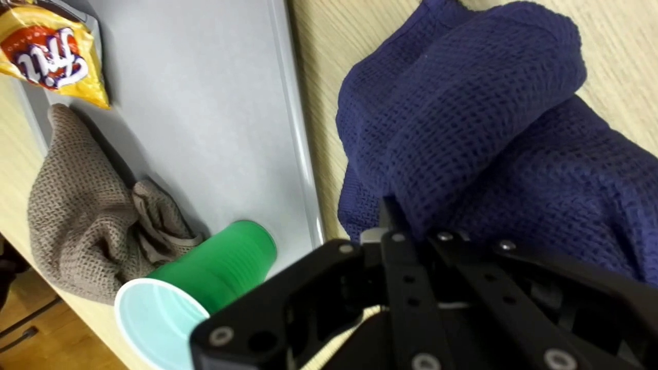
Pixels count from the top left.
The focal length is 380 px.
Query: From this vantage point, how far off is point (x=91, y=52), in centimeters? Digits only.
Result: 32.6
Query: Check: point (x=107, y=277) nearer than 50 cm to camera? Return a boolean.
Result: True
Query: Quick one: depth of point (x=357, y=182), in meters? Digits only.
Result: 0.308
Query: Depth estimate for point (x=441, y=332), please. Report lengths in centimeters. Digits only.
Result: 7.6
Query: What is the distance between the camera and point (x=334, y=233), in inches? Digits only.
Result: 13.4
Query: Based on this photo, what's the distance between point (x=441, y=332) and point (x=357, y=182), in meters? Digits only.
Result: 0.234
